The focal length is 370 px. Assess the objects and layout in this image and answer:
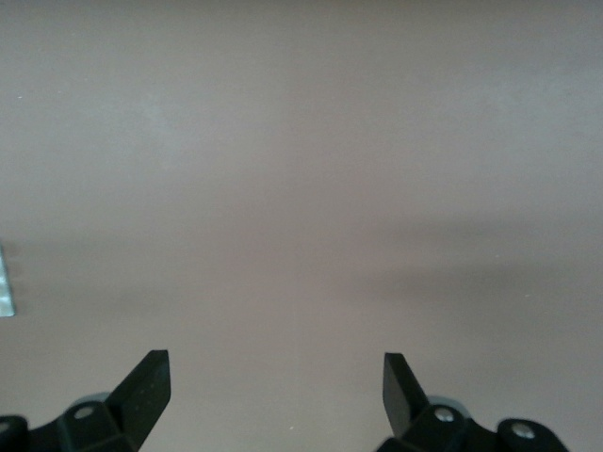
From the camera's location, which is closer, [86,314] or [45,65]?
[45,65]

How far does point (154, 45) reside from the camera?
0.50 m

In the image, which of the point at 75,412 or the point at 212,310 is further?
the point at 212,310

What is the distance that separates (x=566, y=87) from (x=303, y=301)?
1.553ft

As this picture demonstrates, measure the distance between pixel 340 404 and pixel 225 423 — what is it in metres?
0.20

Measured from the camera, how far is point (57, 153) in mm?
531

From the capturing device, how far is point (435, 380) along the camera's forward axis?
22.64 inches

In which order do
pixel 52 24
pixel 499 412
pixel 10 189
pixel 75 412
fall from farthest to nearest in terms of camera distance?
1. pixel 499 412
2. pixel 10 189
3. pixel 52 24
4. pixel 75 412

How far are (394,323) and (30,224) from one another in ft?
1.90

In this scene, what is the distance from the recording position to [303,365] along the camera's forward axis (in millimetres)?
579

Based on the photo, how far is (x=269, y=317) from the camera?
566 mm

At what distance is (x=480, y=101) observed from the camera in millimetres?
496

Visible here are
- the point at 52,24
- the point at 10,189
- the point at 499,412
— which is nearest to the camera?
the point at 52,24

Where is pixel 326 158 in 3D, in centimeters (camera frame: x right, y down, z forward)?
(3.2, -9.8, 51.8)

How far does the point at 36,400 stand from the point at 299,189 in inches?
22.34

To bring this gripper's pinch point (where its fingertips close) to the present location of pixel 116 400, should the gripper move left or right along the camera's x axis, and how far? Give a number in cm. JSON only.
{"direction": "left", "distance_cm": 4.7}

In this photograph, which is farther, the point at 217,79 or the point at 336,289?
the point at 336,289

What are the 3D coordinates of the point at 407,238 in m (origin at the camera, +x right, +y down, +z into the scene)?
(0.152, 0.016, 0.535)

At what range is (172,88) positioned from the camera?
19.99 inches

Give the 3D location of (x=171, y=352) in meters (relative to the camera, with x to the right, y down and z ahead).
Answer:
(-0.214, 0.201, 0.583)

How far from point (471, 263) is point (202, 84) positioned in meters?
0.47

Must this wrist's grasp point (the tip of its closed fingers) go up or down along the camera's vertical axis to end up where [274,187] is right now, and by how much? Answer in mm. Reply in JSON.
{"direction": "up", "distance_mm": 117}

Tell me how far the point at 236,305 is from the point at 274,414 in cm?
19.9

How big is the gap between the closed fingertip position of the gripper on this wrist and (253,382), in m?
0.47

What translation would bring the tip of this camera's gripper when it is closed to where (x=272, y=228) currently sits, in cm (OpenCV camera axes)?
(-3.5, -5.8, 37.5)

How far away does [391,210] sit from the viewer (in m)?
0.53

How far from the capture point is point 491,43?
1.584 feet
